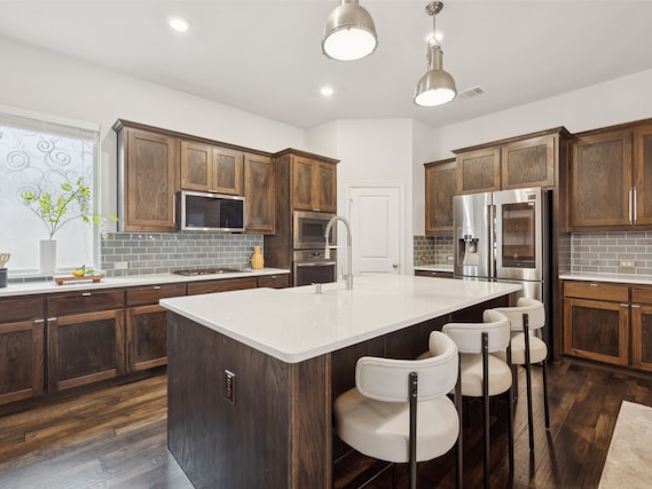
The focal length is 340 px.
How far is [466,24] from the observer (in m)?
2.76

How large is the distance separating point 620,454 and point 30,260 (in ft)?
15.3

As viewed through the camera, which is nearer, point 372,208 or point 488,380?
point 488,380

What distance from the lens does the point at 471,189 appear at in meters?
4.26

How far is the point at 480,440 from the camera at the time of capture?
7.00ft

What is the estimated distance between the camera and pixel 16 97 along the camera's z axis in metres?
2.97

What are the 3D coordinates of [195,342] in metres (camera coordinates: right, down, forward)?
(-0.65, 0.49, 1.67)

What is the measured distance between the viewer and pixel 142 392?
2864mm

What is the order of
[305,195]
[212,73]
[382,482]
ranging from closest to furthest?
[382,482]
[212,73]
[305,195]

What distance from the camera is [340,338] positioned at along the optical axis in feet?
3.90

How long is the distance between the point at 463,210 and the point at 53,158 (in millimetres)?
4390

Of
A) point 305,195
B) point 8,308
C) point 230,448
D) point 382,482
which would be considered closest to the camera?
point 230,448

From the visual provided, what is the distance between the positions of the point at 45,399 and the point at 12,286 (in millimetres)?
929

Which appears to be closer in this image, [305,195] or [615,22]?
[615,22]

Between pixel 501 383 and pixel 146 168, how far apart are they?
3502 mm

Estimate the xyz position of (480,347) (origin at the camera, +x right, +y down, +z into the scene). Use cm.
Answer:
(72, 48, 158)

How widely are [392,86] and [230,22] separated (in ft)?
6.22

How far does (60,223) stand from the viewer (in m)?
3.22

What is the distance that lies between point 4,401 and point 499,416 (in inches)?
140

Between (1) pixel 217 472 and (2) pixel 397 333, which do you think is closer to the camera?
(1) pixel 217 472

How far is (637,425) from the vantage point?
2285mm

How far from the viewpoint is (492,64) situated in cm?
339

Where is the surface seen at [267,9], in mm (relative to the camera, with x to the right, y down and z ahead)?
(-451, -1811, 2601)
